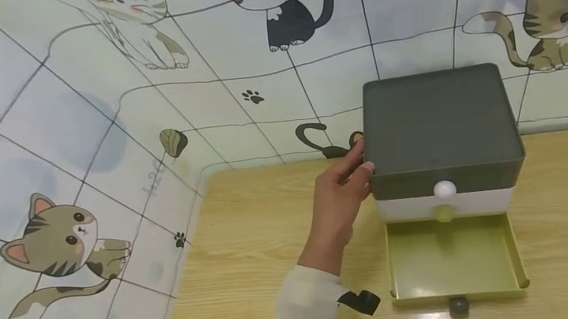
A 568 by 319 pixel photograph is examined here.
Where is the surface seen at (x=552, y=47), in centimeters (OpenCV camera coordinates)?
(40.2, -19.0, 53.4)

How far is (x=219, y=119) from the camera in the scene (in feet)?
2.334

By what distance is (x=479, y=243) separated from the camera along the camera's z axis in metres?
0.560

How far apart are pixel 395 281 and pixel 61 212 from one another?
1.560 ft

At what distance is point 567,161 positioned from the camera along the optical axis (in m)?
0.582

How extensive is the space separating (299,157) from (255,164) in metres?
0.097

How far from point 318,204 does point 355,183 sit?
5.4 cm

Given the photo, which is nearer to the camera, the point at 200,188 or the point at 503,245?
the point at 503,245

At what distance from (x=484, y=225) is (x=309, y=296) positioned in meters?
0.358

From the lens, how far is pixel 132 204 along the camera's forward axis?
63.4 cm

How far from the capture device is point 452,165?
1.452ft

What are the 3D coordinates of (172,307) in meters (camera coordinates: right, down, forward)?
(-0.195, 0.290, 0.673)

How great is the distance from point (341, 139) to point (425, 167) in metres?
0.288

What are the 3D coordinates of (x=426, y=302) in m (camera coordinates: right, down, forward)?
(0.216, 0.243, 0.526)

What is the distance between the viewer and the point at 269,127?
72.3 centimetres

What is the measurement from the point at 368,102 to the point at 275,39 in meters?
0.160

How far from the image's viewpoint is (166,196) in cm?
71.8

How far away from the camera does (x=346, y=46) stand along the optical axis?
560 mm

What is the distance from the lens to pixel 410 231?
620 millimetres

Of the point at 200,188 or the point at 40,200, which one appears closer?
the point at 40,200
